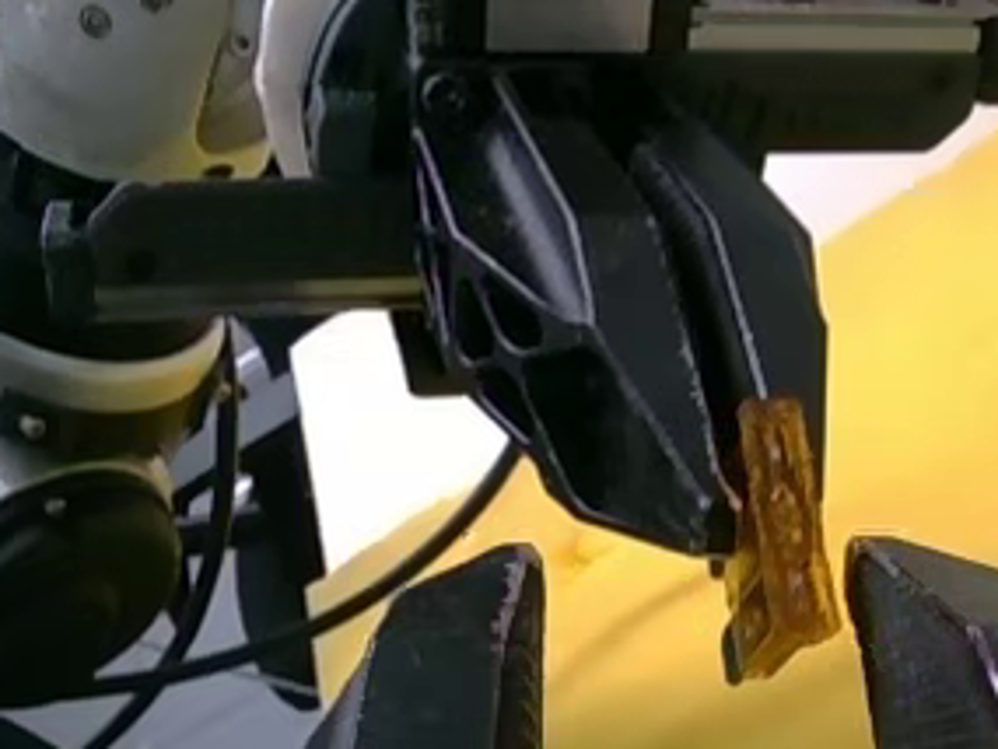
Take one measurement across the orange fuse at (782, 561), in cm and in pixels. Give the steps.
Actual size ≈ 2.1 cm
Edge pixels: (782, 397), (782, 666)
Apparent size = 666 - 397 = 269 px
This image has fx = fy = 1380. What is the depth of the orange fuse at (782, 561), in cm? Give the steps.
Depth = focal length × actual size / apparent size = 1380 × 2.1 / 269 = 10.8 cm
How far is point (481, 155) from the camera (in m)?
0.14
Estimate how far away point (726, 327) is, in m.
0.12
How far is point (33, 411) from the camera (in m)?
0.28
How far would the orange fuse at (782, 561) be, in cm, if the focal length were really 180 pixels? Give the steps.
Depth = focal length × actual size / apparent size = 180 × 2.1 / 269 = 1.4 cm
